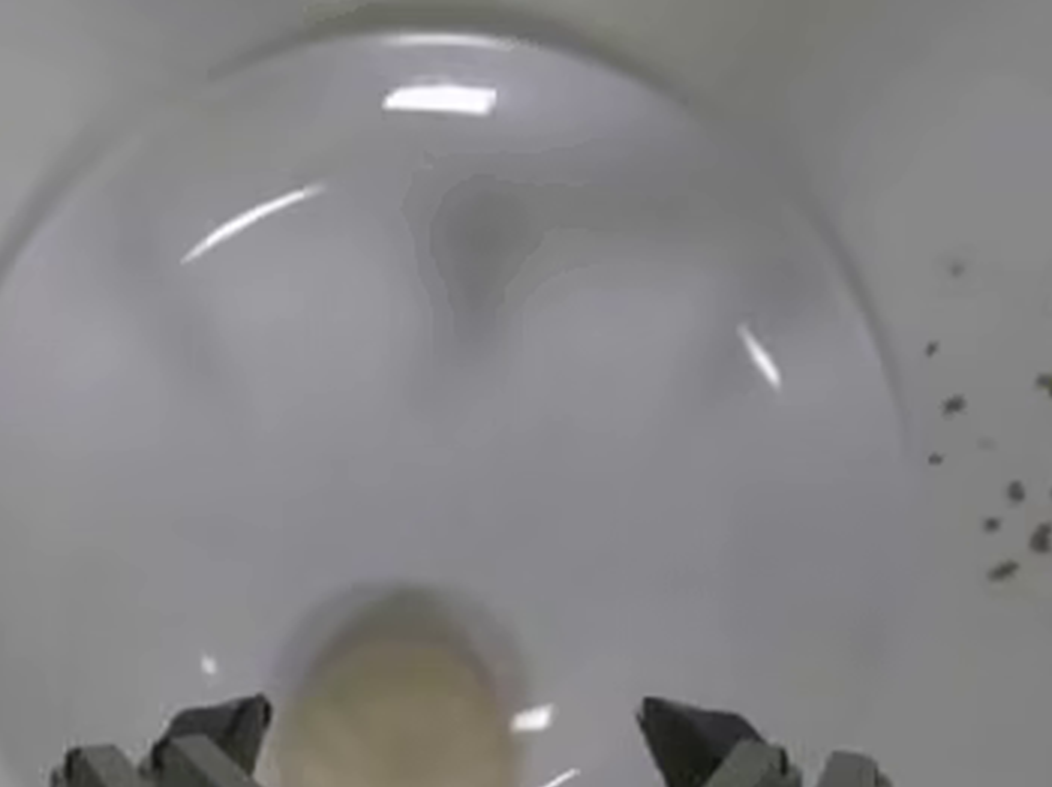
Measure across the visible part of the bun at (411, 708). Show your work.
True size ≈ 7.5 cm
Edges: (290, 708), (506, 708)
Apparent size = 506 - 290 = 216 px
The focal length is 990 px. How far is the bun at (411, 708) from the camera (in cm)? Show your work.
Depth = focal length * true size / apparent size = 990 * 7.5 / 216 = 34.4 cm
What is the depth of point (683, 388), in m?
0.345
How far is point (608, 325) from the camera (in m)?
0.342
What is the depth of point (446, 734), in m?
0.344
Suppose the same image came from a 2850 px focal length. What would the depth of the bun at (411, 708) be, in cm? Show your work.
Depth = focal length * true size / apparent size = 2850 * 7.5 / 216 = 99.0 cm
